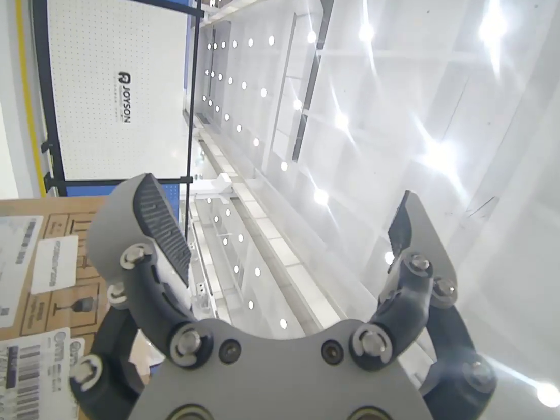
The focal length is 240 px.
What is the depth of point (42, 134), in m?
1.846
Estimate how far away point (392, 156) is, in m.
4.199
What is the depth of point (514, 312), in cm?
281.4
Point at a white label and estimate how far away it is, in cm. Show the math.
Position in the image: (55, 263)
Endpoints: (34, 263), (75, 266)
Apparent span = √((75 − 34)² + (266 − 263)²) = 41 px
Physical span ≈ 3.2 cm
Distance from the camera = focal length × physical span ÷ apparent span = 240 × 3.2 ÷ 41 = 18.7 cm
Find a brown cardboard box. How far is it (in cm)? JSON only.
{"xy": [66, 216], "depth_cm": 21.9}
